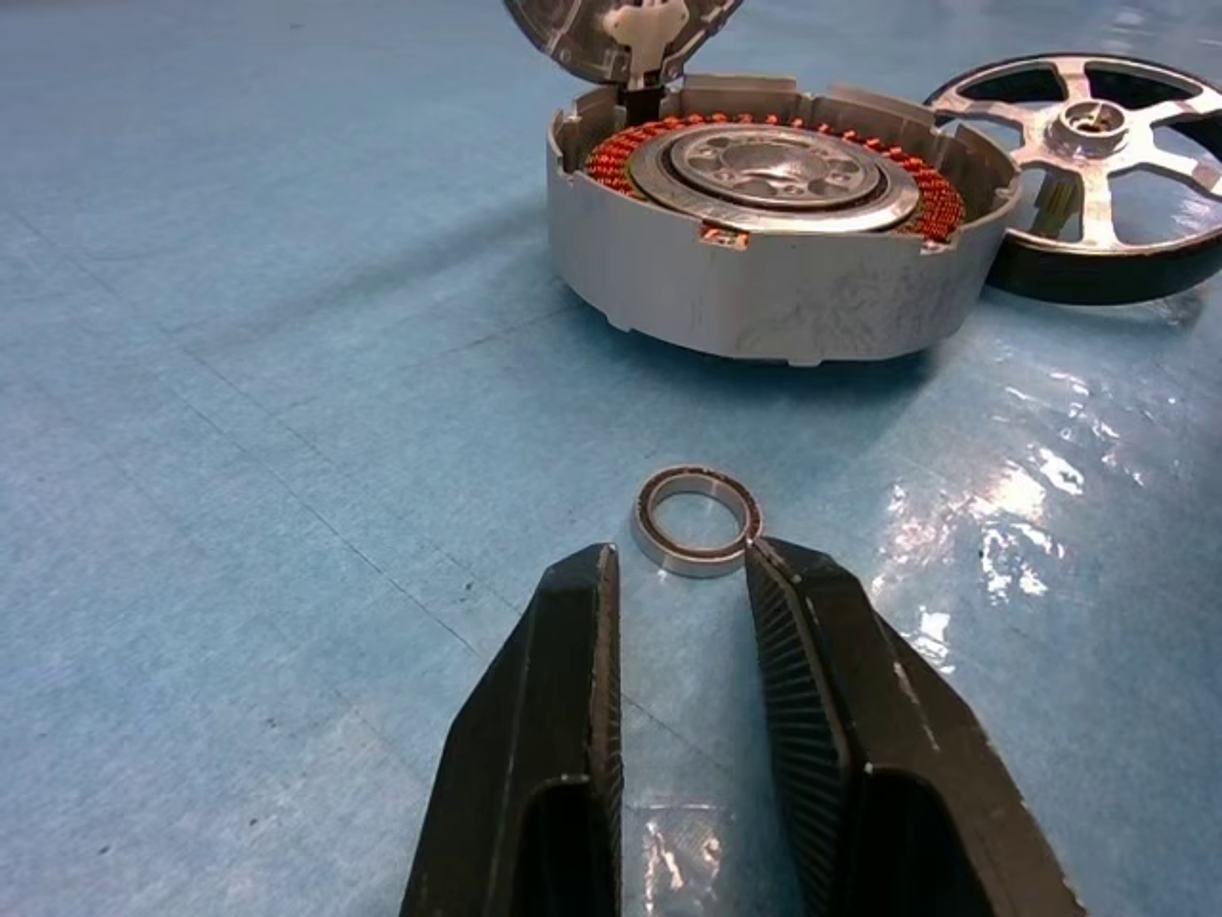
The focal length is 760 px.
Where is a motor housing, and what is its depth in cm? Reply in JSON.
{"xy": [766, 270], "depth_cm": 12.5}
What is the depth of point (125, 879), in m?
0.081
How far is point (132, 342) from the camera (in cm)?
15.0
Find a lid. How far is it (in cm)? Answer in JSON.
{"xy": [1098, 165], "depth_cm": 18.0}
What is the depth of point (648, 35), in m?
0.171
